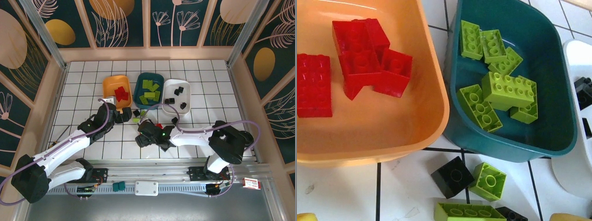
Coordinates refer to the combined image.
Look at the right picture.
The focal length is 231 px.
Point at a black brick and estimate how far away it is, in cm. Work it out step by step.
Location: (451, 176)
Edges: (439, 187), (467, 168)
Apparent size = √((467 - 439)² + (187 - 168)²) = 34 px
Physical size ≈ 3.7 cm
Depth = focal length · physical size / apparent size = 231 · 3.7 / 34 = 25.1 cm
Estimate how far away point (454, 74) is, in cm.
23.3
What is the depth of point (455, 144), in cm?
26.9
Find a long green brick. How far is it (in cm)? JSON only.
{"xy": [470, 218], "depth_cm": 21.3}
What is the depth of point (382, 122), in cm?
25.5
